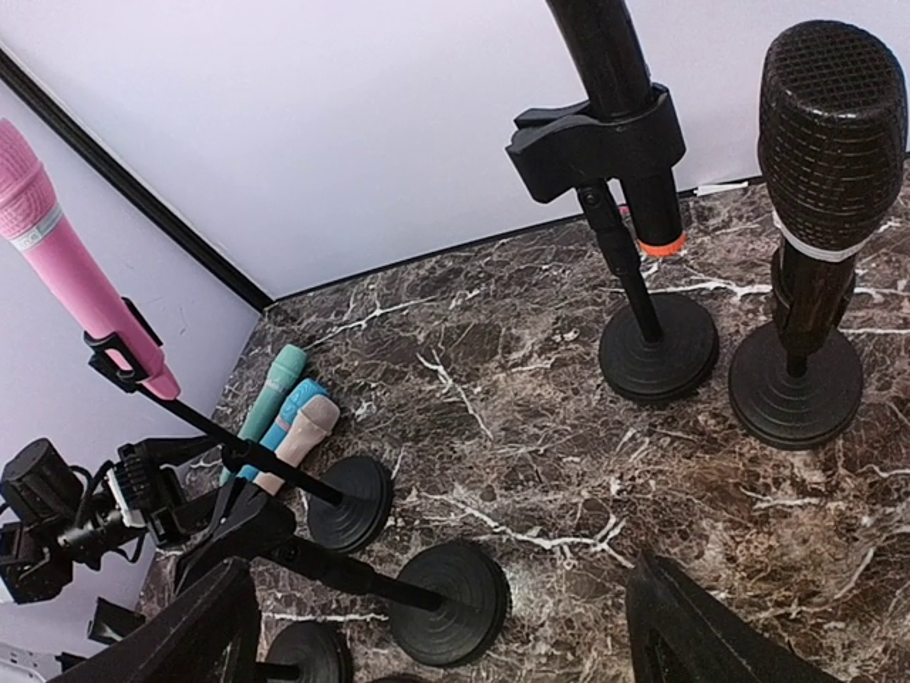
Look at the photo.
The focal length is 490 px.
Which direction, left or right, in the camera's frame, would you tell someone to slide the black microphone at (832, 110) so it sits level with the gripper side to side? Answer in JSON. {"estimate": "left"}
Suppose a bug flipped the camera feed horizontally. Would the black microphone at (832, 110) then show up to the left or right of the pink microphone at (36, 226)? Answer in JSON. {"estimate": "left"}
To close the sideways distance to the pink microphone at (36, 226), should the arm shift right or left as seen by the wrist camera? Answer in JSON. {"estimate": "left"}
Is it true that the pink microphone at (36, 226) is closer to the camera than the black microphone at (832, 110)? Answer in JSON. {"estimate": "no"}
